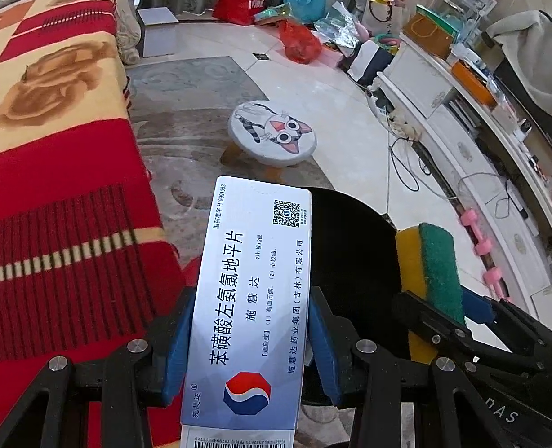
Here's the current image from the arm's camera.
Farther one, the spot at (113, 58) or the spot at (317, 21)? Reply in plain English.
The spot at (317, 21) is further.
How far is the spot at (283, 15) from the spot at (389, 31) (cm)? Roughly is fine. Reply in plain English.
Just about 71 cm.
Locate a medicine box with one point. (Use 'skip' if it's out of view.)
(251, 308)
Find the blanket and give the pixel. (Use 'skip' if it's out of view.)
(30, 213)
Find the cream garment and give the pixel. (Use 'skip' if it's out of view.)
skip
